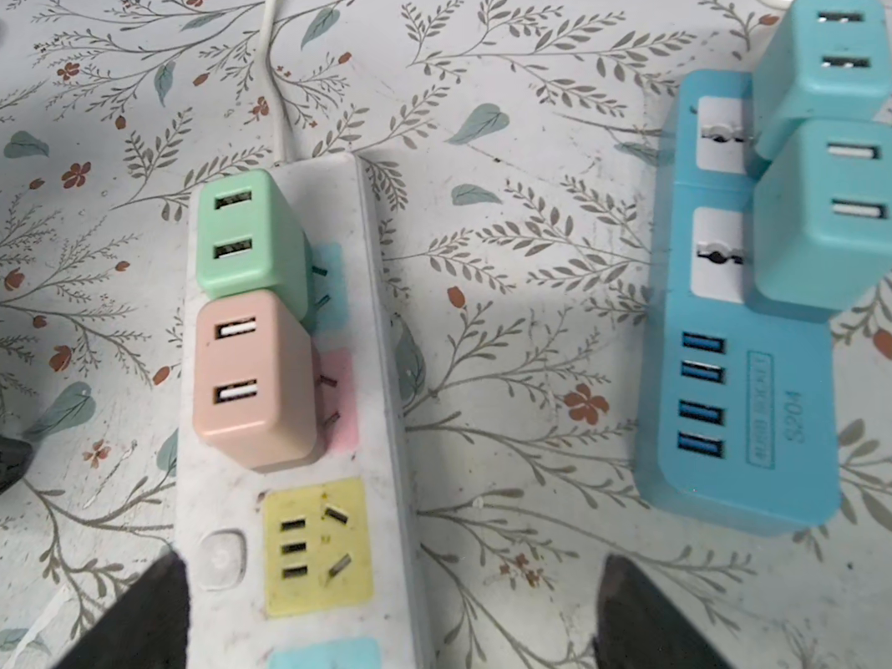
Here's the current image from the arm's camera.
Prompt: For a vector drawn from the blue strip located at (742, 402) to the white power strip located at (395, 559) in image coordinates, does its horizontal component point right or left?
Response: left

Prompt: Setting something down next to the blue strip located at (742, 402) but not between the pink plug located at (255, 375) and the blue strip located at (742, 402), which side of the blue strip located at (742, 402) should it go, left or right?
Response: right

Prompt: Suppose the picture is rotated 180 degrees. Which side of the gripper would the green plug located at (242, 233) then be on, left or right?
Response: right

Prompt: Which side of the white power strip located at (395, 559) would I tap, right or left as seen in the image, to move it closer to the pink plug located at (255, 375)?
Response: right

